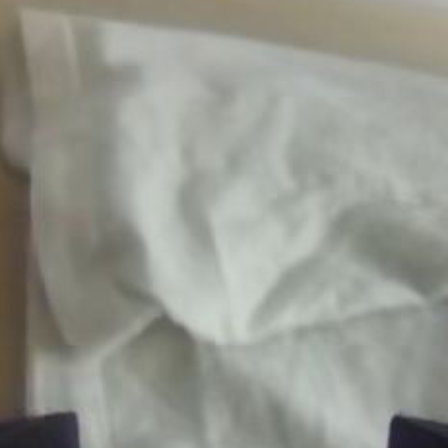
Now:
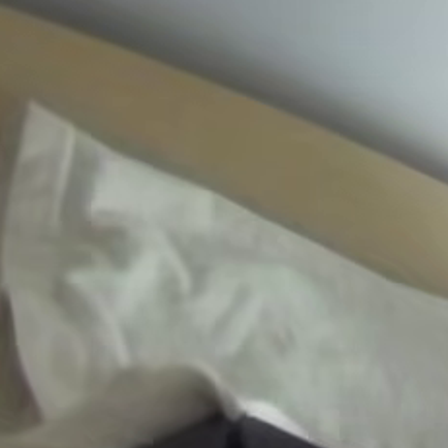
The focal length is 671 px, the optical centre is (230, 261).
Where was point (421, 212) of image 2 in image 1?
[421, 31]
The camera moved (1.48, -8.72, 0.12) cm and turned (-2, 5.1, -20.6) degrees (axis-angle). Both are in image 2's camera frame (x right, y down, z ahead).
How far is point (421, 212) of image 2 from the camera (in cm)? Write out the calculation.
Same point in image 1: (421, 31)
Lens distortion: too large to triangulate
Estimated depth ≈ 41.7 cm
